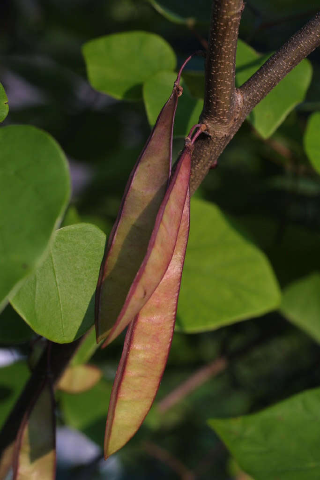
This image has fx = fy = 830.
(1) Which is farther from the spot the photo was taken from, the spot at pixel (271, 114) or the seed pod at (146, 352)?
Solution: the spot at pixel (271, 114)
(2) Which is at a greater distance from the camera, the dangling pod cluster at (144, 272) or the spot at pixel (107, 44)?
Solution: the spot at pixel (107, 44)
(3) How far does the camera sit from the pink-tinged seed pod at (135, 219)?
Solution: approx. 8.9 inches
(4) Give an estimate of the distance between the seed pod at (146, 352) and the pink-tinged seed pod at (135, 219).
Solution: approx. 1.6 inches
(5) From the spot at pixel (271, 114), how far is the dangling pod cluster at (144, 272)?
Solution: approx. 4.4 inches
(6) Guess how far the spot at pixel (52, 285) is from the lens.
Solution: approx. 9.3 inches
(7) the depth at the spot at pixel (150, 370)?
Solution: approx. 9.4 inches
